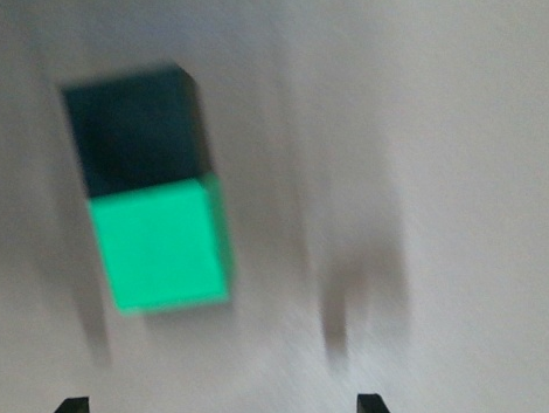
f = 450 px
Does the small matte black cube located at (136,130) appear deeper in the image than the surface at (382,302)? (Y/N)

N

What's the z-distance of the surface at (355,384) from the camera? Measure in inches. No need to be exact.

7 in

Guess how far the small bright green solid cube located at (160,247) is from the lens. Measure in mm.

132 mm

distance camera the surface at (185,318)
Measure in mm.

176 mm

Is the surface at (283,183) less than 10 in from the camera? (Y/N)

Y

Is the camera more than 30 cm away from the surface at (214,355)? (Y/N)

N

